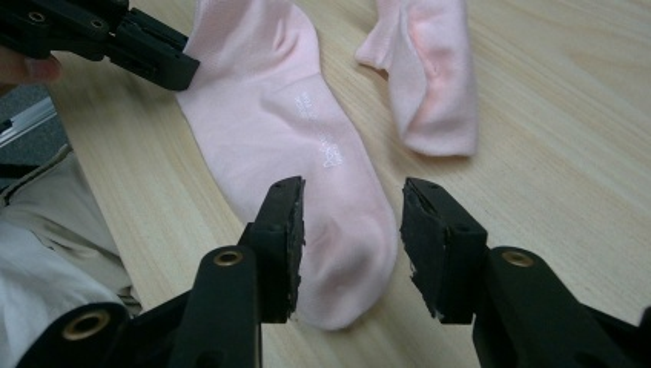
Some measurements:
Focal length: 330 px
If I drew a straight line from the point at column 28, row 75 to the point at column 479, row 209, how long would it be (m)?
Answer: approx. 0.223 m
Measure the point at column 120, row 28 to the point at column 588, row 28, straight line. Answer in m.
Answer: approx. 0.242 m
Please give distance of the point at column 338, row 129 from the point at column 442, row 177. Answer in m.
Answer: approx. 0.055 m
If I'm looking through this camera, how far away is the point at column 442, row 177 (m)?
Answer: approx. 0.154 m
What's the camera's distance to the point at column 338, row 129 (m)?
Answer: approx. 0.168 m
